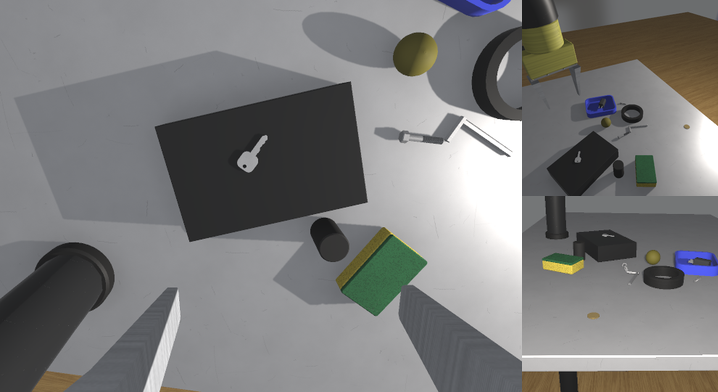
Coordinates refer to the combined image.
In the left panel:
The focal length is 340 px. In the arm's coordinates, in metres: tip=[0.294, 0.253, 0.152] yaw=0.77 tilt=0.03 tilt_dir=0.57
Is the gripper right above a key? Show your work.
Key: at (251, 156)
Where the gripper would land: (260, 164)
Offset right in the picture ≈ -0.010 m
Offset up in the picture ≈ 0.008 m
Picture right, in the arm's axes = (cos(yaw), sin(yaw)) = (cos(0.77), sin(0.77)) = (0.718, 0.696)
Picture up, in the arm's axes = (-sin(yaw), cos(yaw)) = (-0.696, 0.718)
Move = offset right × picture right + offset up × picture up = -0.010 × (0.718, 0.696) + 0.008 × (-0.696, 0.718) = (-0.013, -0.001) m
New position = tip + move = (0.294, 0.253) + (-0.013, -0.001) = (0.281, 0.252) m
Distance to move = √((-0.013)² + (-0.001)²) = 0.013 m
Lined up (within 0.02 m)? 0.013 < 0.02, so yes
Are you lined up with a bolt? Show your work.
Bolt: at (418, 138)
Where the gripper would land: (260, 164)
Offset right in the picture ≈ 0.184 m
Offset up in the picture ≈ 0.021 m
Picture right, in the arm's axes = (cos(yaw), sin(yaw)) = (cos(0.77), sin(0.77)) = (0.718, 0.696)
Picture up, in the arm's axes = (-sin(yaw), cos(yaw)) = (-0.696, 0.718)
Move = offset right × picture right + offset up × picture up = 0.184 × (0.718, 0.696) + 0.021 × (-0.696, 0.718) = (0.117, 0.143) m
New position = tip + move = (0.294, 0.253) + (0.117, 0.143) = (0.411, 0.396) m
Distance to move = √(0.117² + 0.143²) = 0.185 m
Lined up (within 0.02 m)? 0.185 ≥ 0.02, so no
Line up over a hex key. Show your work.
Hex key: at (477, 133)
Where the gripper would land: (260, 164)
Offset right in the picture ≈ 0.256 m
Offset up in the picture ≈ 0.025 m
Picture right, in the arm's axes = (cos(yaw), sin(yaw)) = (cos(0.77), sin(0.77)) = (0.718, 0.696)
Picture up, in the arm's axes = (-sin(yaw), cos(yaw)) = (-0.696, 0.718)
Move = offset right × picture right + offset up × picture up = 0.256 × (0.718, 0.696) + 0.025 × (-0.696, 0.718) = (0.166, 0.196) m
New position = tip + move = (0.294, 0.253) + (0.166, 0.196) = (0.460, 0.449) m
Distance to move = √(0.166² + 0.196²) = 0.257 m
Lined up already (within 0.02 m)? 0.257 ≥ 0.02, so no
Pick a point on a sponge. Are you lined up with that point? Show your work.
Sponge: at (380, 271)
Where the gripper would land: (260, 164)
Offset right in the picture ≈ 0.146 m
Offset up in the picture ≈ -0.137 m
Picture right, in the arm's axes = (cos(yaw), sin(yaw)) = (cos(0.77), sin(0.77)) = (0.718, 0.696)
Picture up, in the arm's axes = (-sin(yaw), cos(yaw)) = (-0.696, 0.718)
Move = offset right × picture right + offset up × picture up = 0.146 × (0.718, 0.696) + (-0.137) × (-0.696, 0.718) = (0.200, 0.003) m
New position = tip + move = (0.294, 0.253) + (0.200, 0.003) = (0.494, 0.256) m
Distance to move = √(0.200² + 0.003²) = 0.200 m
Lined up (within 0.02 m)? 0.200 ≥ 0.02, so no
